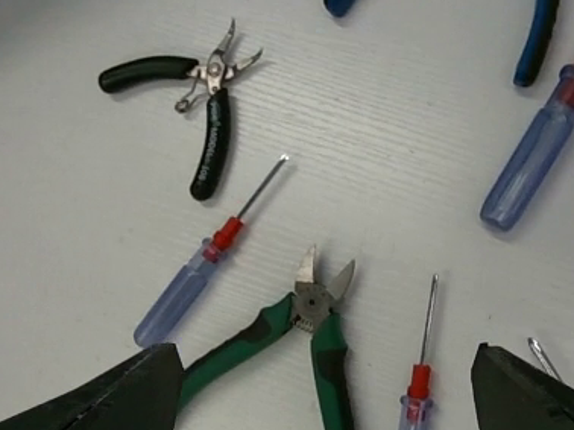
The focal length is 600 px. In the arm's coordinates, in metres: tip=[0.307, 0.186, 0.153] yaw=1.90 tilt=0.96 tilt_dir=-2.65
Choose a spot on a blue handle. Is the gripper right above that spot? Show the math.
Blue handle: pixel (192, 280)
Where the gripper would land: (398, 341)
Offset right in the image ≈ -0.106 m
Offset up in the image ≈ 0.032 m
Image right, in the arm's axes = (cos(yaw), sin(yaw)) = (cos(1.90), sin(1.90)) = (-0.323, 0.946)
Image up, in the arm's axes = (-sin(yaw), cos(yaw)) = (-0.946, -0.323)
Move = offset right * image right + offset up * image up = -0.106 * (-0.323, 0.946) + 0.032 * (-0.946, -0.323) = (0.004, -0.111) m
Goal = tip + move = (0.307, 0.186) + (0.004, -0.111) = (0.311, 0.075) m
Distance to move = sqrt(0.004^2 + (-0.111)^2) = 0.111 m
Lined up (within 0.02 m)? 0.111 >= 0.02, so no
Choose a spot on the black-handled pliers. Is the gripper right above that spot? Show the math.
Black-handled pliers: pixel (214, 72)
Where the gripper would land: (398, 341)
Offset right in the image ≈ -0.096 m
Offset up in the image ≈ 0.144 m
Image right, in the arm's axes = (cos(yaw), sin(yaw)) = (cos(1.90), sin(1.90)) = (-0.323, 0.946)
Image up, in the arm's axes = (-sin(yaw), cos(yaw)) = (-0.946, -0.323)
Move = offset right * image right + offset up * image up = -0.096 * (-0.323, 0.946) + 0.144 * (-0.946, -0.323) = (-0.105, -0.137) m
Goal = tip + move = (0.307, 0.186) + (-0.105, -0.137) = (0.202, 0.049) m
Distance to move = sqrt((-0.105)^2 + (-0.137)^2) = 0.173 m
Lined up (within 0.02 m)? 0.173 >= 0.02, so no
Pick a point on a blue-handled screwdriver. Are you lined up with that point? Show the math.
Blue-handled screwdriver: pixel (416, 404)
Where the gripper would land: (398, 341)
Offset right in the image ≈ 0.009 m
Offset up in the image ≈ -0.029 m
Image right, in the arm's axes = (cos(yaw), sin(yaw)) = (cos(1.90), sin(1.90)) = (-0.323, 0.946)
Image up, in the arm's axes = (-sin(yaw), cos(yaw)) = (-0.946, -0.323)
Move = offset right * image right + offset up * image up = 0.009 * (-0.323, 0.946) + (-0.029) * (-0.946, -0.323) = (0.025, 0.018) m
Goal = tip + move = (0.307, 0.186) + (0.025, 0.018) = (0.332, 0.204) m
Distance to move = sqrt(0.025^2 + 0.018^2) = 0.031 m
Lined up (within 0.02 m)? 0.031 >= 0.02, so no
